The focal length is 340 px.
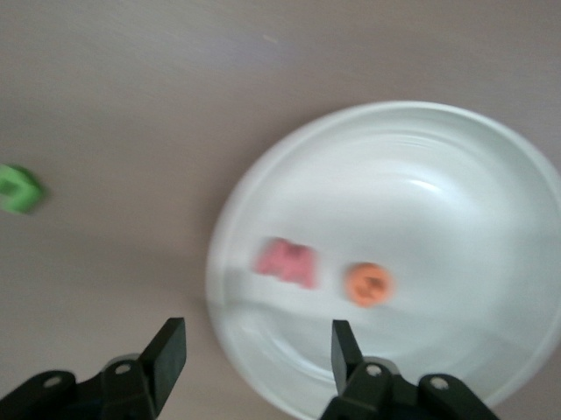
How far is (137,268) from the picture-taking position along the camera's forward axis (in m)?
0.213

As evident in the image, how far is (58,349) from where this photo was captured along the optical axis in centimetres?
22.8

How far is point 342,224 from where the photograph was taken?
0.198m

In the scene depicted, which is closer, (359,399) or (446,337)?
(359,399)

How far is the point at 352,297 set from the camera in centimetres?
20.7

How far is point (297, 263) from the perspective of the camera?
202mm

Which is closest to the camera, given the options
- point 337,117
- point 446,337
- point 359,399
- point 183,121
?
point 359,399

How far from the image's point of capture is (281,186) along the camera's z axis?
0.605ft

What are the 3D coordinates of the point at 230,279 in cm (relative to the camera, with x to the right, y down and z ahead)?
(-2.9, 3.8, 19.0)

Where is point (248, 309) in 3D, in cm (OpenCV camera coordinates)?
(-2.0, 5.9, 20.3)

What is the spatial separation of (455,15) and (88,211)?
0.235 meters

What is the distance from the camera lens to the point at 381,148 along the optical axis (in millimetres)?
184

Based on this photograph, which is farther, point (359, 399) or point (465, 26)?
point (465, 26)

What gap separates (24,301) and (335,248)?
205 millimetres

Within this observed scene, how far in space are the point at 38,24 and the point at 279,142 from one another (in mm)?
144

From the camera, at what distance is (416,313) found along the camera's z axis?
0.211 meters

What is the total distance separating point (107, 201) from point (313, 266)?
130 millimetres

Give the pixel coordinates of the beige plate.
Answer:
[491,157]
